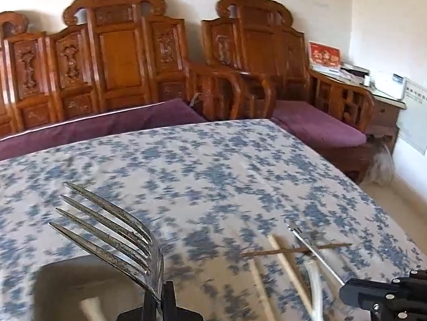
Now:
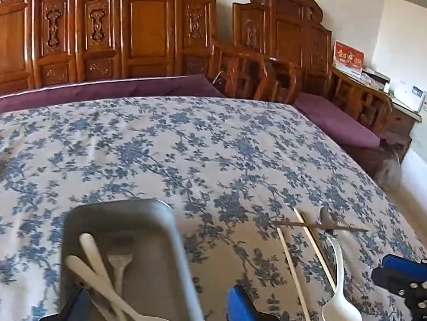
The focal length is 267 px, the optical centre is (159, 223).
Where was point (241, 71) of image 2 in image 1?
[215, 90]
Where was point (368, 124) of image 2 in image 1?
[352, 122]
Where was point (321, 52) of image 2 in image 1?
[296, 56]
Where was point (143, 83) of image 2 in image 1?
[121, 116]
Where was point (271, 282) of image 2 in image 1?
[242, 318]
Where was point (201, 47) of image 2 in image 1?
[175, 70]
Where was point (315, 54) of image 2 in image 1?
[291, 59]
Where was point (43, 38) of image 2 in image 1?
[20, 81]
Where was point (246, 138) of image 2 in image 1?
[218, 165]
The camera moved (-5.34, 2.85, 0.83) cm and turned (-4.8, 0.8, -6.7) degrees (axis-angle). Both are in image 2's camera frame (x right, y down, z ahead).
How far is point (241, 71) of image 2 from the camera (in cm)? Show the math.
In image 1: (215, 90)
Lens distortion: too large to triangulate
Depth ~ 92.6 cm
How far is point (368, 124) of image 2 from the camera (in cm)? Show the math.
In image 1: (352, 122)
Lens distortion: too large to triangulate
Depth ~ 106.3 cm
